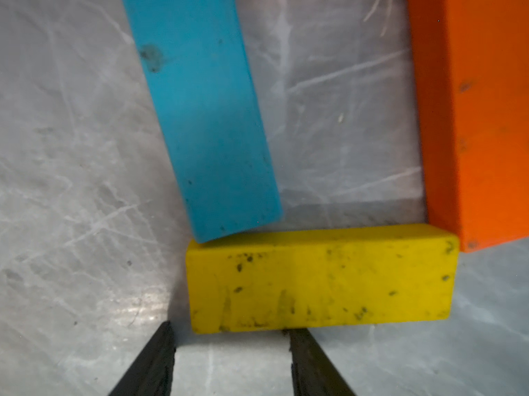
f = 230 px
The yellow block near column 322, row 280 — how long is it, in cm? Looks like 9.1 centimeters.
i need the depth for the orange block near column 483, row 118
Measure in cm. 7.1 centimeters or so.
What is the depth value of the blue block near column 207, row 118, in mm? The depth is 68 millimeters.
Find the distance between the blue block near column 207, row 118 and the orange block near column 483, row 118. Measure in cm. 8.4 centimeters or so.
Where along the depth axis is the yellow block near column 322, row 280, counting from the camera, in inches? Maybe 3.1 inches.
